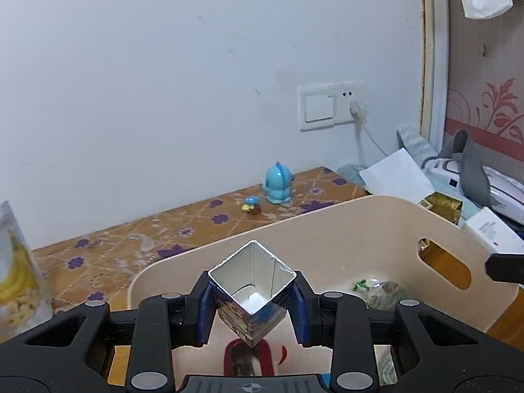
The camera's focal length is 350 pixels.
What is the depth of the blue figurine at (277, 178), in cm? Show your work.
Physical span ≈ 7.3 cm
Opposite edges: (275, 203), (279, 162)
Span in pixels = √((279 - 275)² + (203 - 162)²) = 41 px
Depth = focal length · physical span / span in pixels = 350 · 7.3 / 41 = 62.3 cm
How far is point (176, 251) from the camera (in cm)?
50.8
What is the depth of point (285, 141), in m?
0.681
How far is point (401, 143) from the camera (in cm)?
84.3
